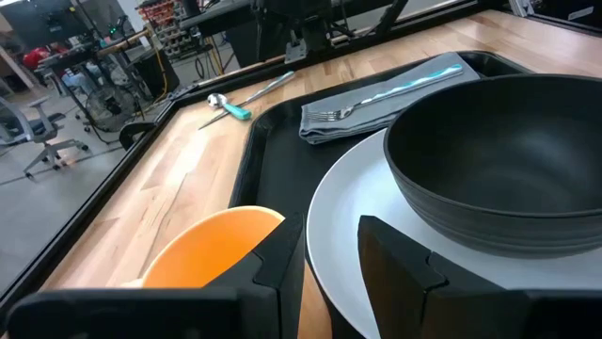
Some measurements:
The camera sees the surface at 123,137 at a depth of 23.9 inches.
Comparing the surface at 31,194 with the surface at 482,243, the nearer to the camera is the surface at 482,243.
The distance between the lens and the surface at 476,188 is 9.7 inches.
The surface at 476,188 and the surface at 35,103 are 176.6 inches apart.
